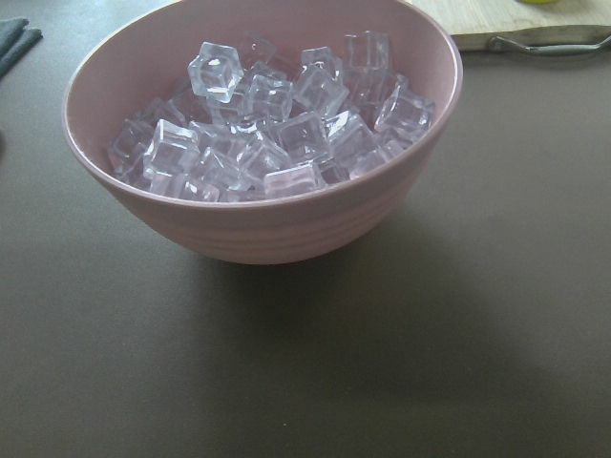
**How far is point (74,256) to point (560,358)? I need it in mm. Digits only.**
285

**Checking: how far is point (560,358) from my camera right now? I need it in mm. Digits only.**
220

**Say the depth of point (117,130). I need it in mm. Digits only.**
249

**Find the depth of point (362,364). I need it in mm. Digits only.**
226

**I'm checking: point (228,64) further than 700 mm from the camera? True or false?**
false

